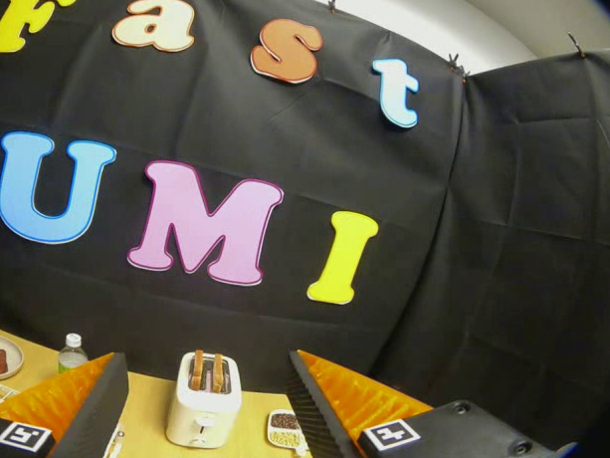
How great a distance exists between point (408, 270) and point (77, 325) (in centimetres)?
100.8

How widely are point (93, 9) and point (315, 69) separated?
68.1cm

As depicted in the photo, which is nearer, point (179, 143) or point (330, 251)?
point (179, 143)

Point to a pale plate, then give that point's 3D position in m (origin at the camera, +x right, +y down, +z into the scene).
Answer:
(1, 373), at (-0.598, 0.370, 0.389)

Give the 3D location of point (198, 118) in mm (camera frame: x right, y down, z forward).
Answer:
(-248, -313, 728)

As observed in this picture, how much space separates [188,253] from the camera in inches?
29.84

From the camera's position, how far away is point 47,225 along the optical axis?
60.8 cm

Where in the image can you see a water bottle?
[72, 351]

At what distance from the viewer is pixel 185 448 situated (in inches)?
18.21

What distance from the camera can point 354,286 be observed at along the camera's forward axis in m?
0.962

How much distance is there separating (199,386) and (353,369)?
66.6 cm

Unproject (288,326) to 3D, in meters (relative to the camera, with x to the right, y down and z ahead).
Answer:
(-0.037, 0.315, 0.894)

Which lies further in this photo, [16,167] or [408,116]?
[408,116]

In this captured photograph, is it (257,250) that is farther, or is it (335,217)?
(335,217)

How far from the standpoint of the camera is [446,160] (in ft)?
3.483

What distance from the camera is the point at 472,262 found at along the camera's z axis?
95.7 cm

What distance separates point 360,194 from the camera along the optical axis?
0.930 meters

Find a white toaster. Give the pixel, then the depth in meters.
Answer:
[203,401], 0.468 meters

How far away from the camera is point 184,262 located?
0.757m

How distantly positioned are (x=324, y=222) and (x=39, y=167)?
30.23 inches
